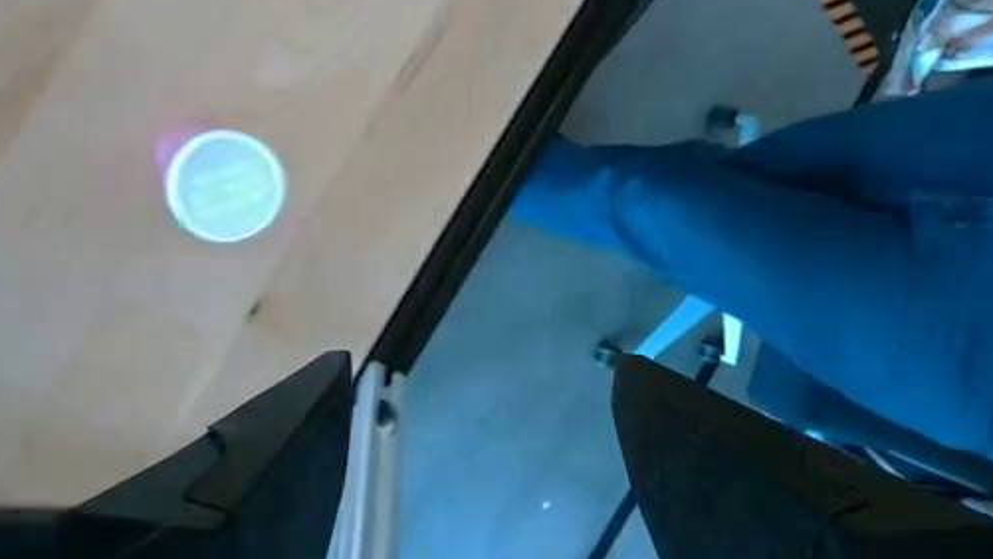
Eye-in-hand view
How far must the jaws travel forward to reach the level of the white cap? Roughly 8.1 cm
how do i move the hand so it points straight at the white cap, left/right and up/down 7.0 cm left; 1.9 cm up
